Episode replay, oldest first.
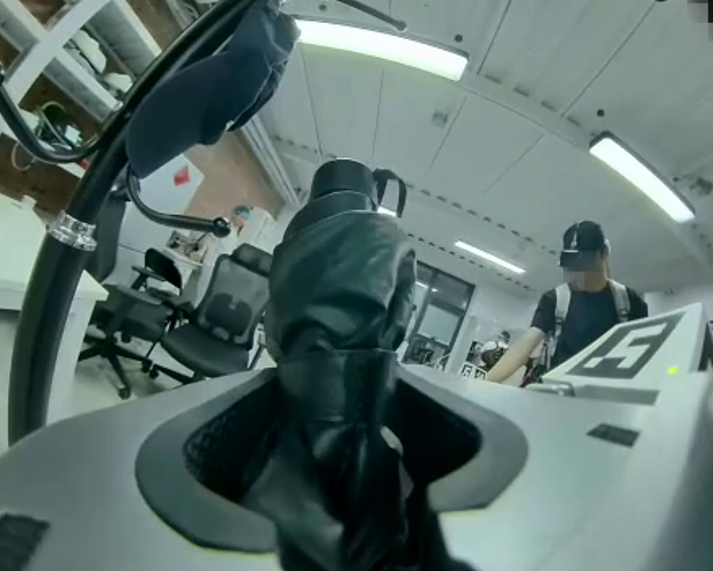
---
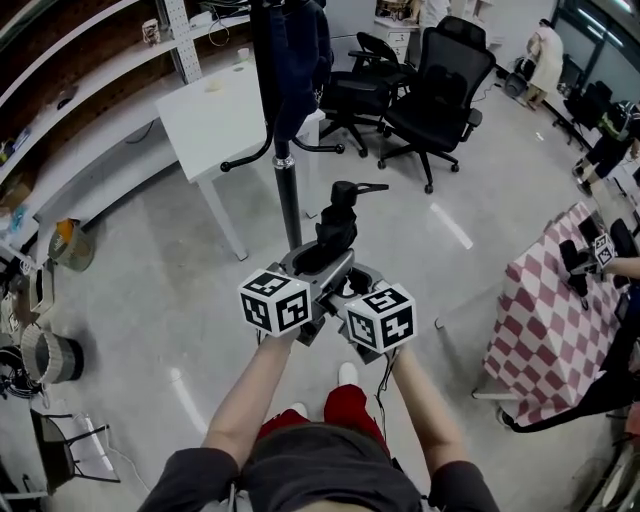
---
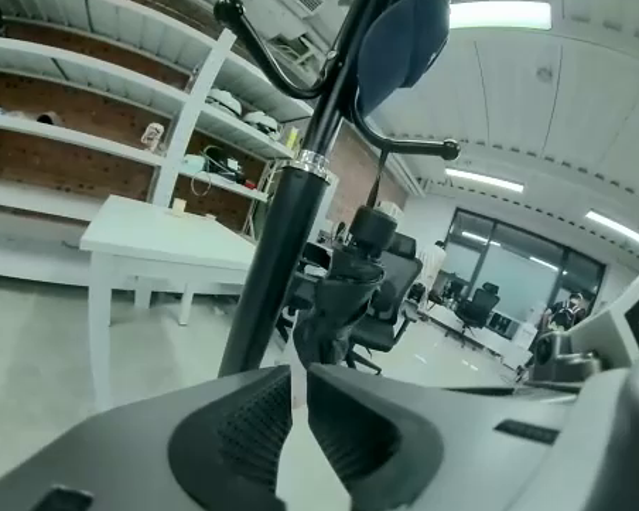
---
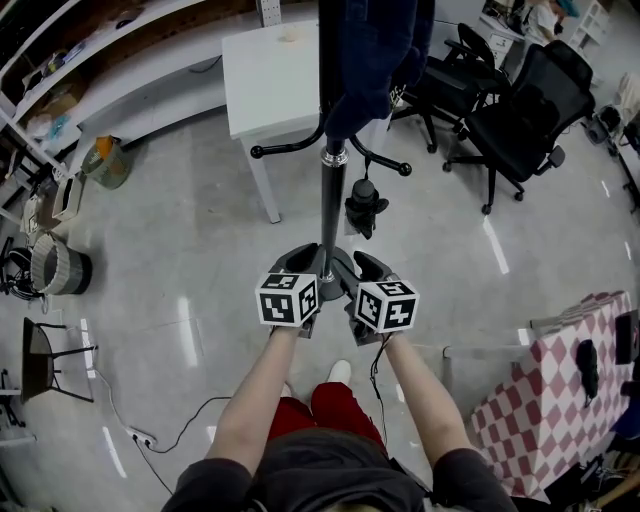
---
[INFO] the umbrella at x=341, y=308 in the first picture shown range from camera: 10 cm
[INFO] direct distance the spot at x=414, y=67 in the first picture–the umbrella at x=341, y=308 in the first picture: 184 cm
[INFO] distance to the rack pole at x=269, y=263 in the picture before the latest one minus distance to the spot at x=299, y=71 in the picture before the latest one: -174 cm
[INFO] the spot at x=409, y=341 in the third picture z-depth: 268 cm
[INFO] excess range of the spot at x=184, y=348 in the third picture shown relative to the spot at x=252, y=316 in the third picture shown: 84 cm
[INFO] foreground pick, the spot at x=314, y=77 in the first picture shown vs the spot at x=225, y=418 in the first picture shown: The spot at x=225, y=418 in the first picture shown
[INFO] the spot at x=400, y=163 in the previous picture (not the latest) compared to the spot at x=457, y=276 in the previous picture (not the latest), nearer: The spot at x=400, y=163 in the previous picture (not the latest)
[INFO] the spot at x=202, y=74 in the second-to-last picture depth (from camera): 98 cm
